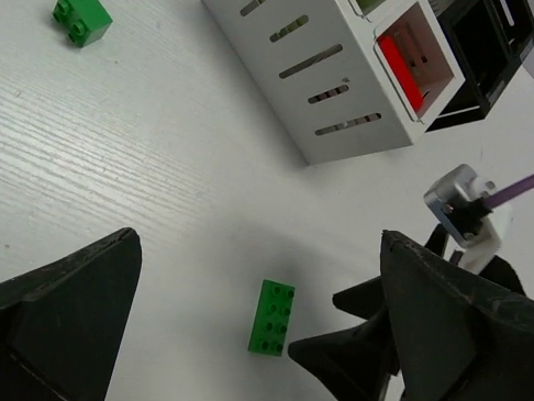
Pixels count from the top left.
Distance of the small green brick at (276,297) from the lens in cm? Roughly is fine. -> 39 cm
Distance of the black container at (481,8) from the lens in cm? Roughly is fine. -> 43 cm
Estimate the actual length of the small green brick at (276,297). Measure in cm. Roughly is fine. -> 6 cm
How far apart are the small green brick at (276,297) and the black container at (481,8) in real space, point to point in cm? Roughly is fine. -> 35 cm
